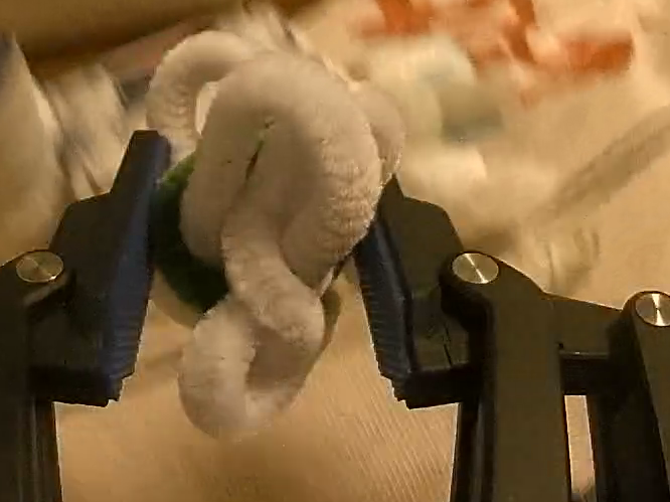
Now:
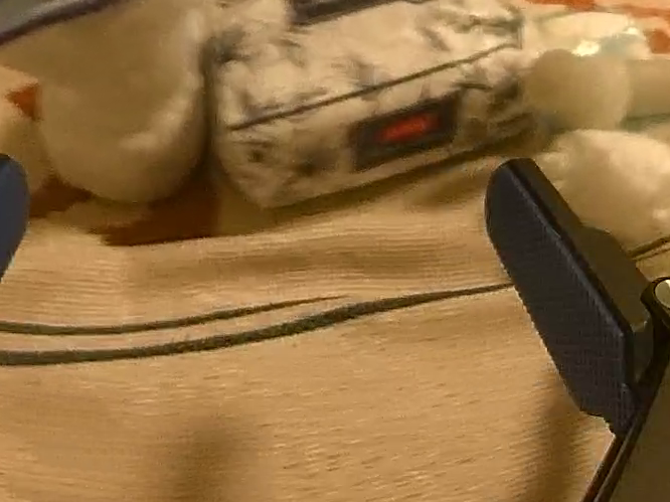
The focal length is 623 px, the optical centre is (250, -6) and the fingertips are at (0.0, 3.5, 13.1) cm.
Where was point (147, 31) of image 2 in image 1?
out of view
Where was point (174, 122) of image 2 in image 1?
[43, 205]
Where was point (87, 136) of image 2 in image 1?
out of view
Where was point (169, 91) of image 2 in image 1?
[28, 184]
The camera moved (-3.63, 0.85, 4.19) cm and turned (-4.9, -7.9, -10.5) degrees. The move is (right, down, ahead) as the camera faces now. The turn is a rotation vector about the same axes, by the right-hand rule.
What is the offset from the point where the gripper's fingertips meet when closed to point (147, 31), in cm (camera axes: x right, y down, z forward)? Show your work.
Match in image 1: out of view, so can't triangulate
Depth by eye ≈ 16.1 cm
Right of the camera = (x - centre x) × depth / focal length = (147 - 250) × 16.1 / 623 = -2.7 cm
Down from the camera = (y - centre y) × depth / focal length = (31 - (-6)) × 16.1 / 623 = 1.0 cm
From the fingertips = (right, down, depth) - fingertips = (-2.7, 1.0, 16.1) - (0.0, 3.5, 13.1) = (-2.7, -2.5, 3.0) cm
Would closing now pinch that exact spot? no
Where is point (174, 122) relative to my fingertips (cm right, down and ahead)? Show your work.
Match in image 1: (43, 205)
Lens distortion: too large to triangulate
Depth by eye ≈ 19.4 cm
Right of the camera = (x - centre x) × depth / focal length = (174 - 250) × 19.4 / 623 = -2.4 cm
Down from the camera = (y - centre y) × depth / focal length = (122 - (-6)) × 19.4 / 623 = 4.0 cm
From the fingertips = (right, down, depth) - fingertips = (-2.4, 4.0, 19.4) - (0.0, 3.5, 13.1) = (-2.4, 0.5, 6.3) cm
Would closing now pinch that exact spot? no
